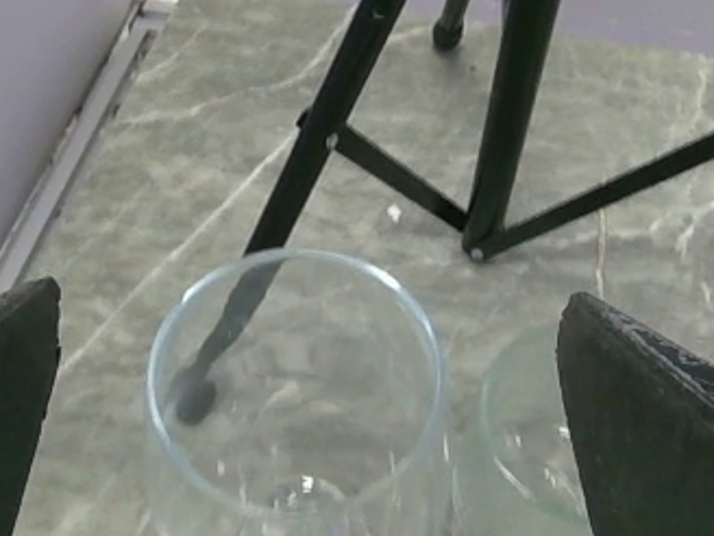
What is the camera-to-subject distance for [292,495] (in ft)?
1.21

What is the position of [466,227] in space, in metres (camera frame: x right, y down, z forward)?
(0.053, -0.020, 0.415)

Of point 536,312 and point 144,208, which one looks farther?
point 144,208

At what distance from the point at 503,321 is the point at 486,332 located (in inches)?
0.43

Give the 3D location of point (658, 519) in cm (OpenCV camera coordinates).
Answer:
(3.6, 3.0, 10.5)

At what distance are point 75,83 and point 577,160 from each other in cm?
31.2

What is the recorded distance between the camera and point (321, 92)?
11.09 inches

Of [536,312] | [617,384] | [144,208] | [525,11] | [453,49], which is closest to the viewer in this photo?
[617,384]

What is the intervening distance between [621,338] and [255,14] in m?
0.47

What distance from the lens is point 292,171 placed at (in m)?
0.30

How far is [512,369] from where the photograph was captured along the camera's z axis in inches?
11.41

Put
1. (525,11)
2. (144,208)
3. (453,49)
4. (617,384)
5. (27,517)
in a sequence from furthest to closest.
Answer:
1. (453,49)
2. (144,208)
3. (27,517)
4. (525,11)
5. (617,384)

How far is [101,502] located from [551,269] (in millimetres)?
241

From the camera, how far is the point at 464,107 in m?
0.50

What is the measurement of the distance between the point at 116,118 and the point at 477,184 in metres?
0.23

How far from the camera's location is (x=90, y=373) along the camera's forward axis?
1.296ft

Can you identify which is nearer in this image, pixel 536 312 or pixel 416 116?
pixel 536 312

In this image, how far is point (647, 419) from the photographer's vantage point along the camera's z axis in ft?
0.35

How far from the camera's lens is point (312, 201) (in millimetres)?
457

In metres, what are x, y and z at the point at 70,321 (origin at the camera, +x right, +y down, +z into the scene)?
(-0.138, 0.025, 0.411)

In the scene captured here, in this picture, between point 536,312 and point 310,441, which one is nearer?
point 310,441

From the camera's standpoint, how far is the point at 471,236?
0.42 metres

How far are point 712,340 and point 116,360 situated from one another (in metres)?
0.28
